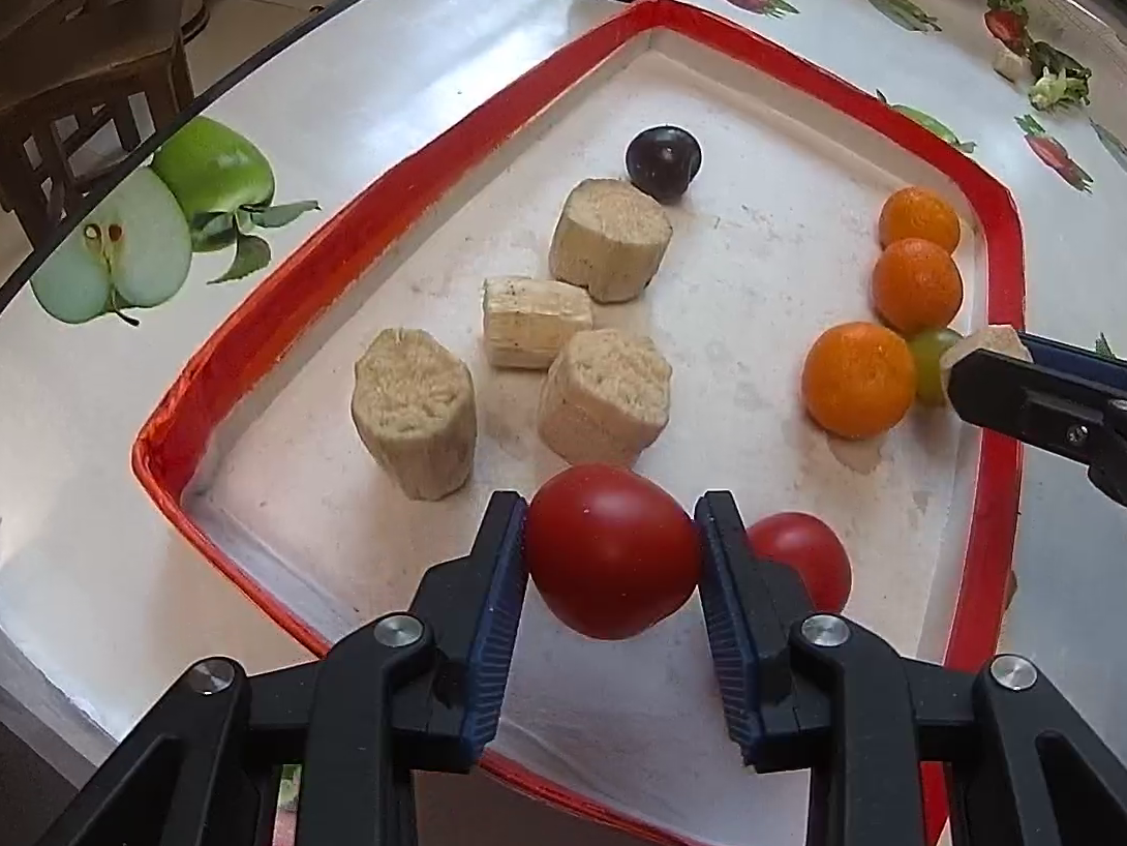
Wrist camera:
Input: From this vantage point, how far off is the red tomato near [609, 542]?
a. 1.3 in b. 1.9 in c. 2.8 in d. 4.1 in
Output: d
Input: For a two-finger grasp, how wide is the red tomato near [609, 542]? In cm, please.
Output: 3.0 cm
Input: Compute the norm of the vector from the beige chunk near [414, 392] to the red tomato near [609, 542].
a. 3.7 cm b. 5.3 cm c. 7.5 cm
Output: b
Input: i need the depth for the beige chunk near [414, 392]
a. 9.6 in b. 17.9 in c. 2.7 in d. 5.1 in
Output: d
